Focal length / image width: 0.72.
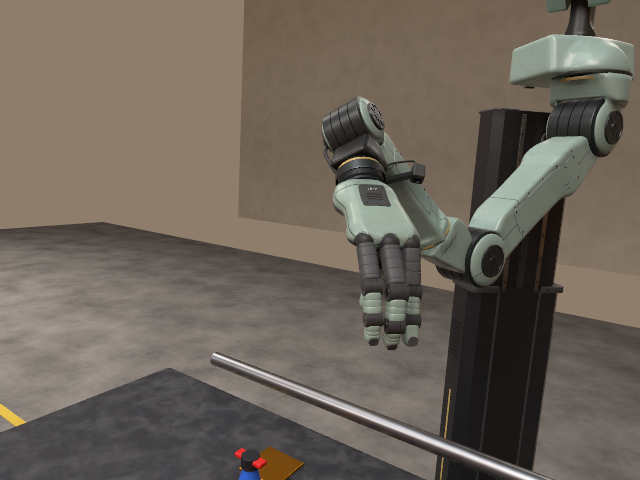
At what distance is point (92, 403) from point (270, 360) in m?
2.344

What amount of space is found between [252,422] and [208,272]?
5.018 m

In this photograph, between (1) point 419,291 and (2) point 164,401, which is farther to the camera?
(2) point 164,401

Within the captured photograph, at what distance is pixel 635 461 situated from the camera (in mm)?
2399

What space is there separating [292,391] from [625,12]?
841.9cm

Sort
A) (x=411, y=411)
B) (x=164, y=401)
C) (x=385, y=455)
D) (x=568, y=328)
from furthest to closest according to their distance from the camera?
(x=568, y=328), (x=411, y=411), (x=385, y=455), (x=164, y=401)

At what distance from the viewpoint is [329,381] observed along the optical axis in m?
3.099

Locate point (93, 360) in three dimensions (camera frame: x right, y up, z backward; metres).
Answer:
(-1.559, -0.829, -3.214)

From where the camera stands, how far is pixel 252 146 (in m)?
11.431

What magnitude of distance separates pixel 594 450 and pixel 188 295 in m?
3.740

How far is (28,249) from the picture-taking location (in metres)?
6.667

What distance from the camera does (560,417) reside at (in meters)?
2.800

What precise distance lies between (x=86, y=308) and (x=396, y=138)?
6.741 metres

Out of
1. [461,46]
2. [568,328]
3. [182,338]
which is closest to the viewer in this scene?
[182,338]

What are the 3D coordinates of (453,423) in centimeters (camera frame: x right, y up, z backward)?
(35.2, -48.4, -123.1)

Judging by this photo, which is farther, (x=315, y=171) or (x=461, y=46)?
(x=315, y=171)

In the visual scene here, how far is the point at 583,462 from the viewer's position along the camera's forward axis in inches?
93.14

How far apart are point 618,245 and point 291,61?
745.2cm

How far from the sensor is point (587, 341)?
4153 millimetres

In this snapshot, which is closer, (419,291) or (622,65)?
(419,291)

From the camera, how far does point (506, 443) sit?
124.2 cm

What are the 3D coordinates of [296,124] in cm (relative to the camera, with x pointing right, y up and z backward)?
(-53.5, 262.7, -1062.3)

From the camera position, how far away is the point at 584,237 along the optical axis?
7607mm
